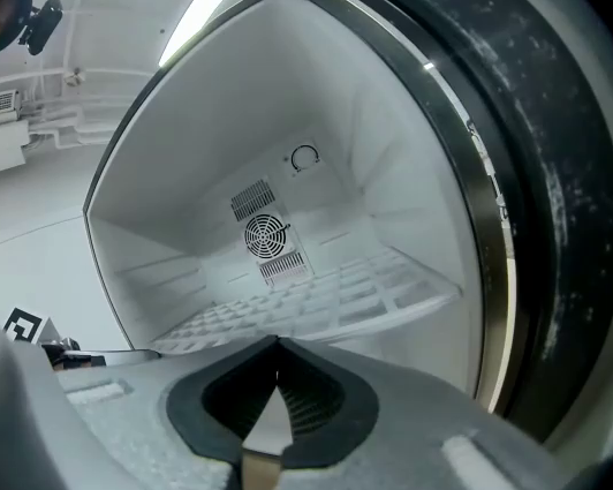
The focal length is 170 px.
* **farther from camera (point (250, 130) vs the round fan grille at (264, 239)):** round fan grille at (264, 239)
* **point (171, 294) distance from viewpoint (inches):** 9.9
* **point (219, 122)/point (138, 276) closer to camera:** point (219, 122)
* **3D dist the round fan grille at (264, 239) to point (171, 294) (inches):** 8.0
* **range delta point (265, 259) minus point (437, 235) (inches):** 8.8
* **measured depth of point (221, 279) (inches):** 13.7
* **Distance (point (265, 259), point (437, 235)) (inches):** 10.9
